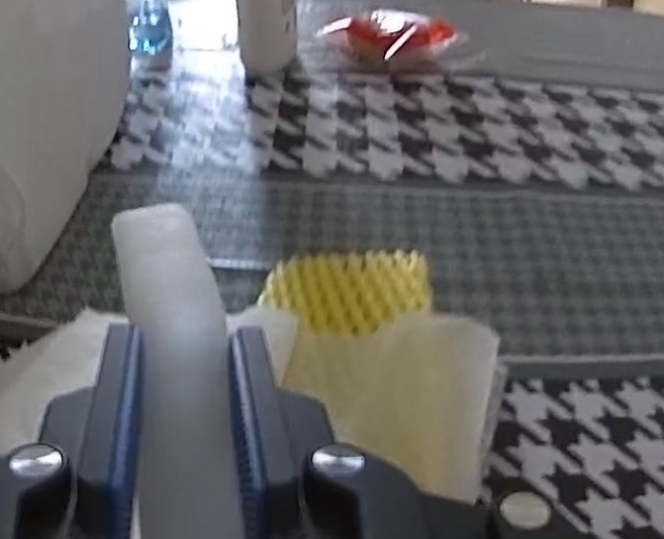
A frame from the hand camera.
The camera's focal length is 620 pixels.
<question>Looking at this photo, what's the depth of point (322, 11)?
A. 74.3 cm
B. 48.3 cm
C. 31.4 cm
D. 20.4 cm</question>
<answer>B</answer>
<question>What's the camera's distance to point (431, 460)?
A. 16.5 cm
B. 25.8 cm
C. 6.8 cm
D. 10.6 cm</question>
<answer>A</answer>
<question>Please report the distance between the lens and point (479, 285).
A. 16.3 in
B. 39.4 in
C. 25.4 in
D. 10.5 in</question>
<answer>D</answer>
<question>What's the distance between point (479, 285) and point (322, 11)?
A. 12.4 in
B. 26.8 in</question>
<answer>A</answer>
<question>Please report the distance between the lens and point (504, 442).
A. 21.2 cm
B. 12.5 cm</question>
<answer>A</answer>
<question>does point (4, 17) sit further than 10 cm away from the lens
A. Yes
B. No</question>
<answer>A</answer>
